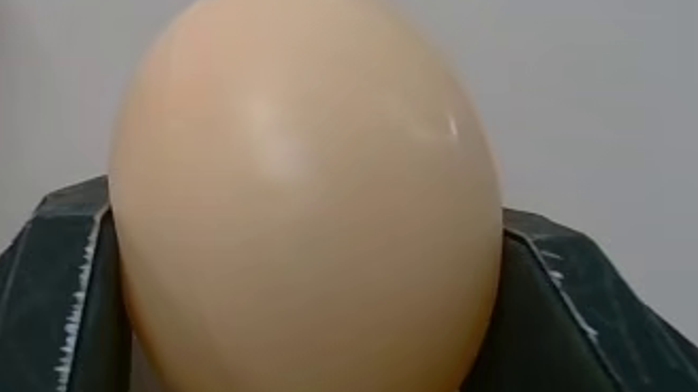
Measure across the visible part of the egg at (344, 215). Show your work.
Physical size ≈ 3.6 cm
Opposite edges: (120, 249), (499, 193)
Size in the image = √((499 − 120)² + (249 − 193)²) = 383 px
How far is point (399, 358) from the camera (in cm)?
7.2
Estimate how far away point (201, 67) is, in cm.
8.0
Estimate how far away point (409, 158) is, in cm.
7.4
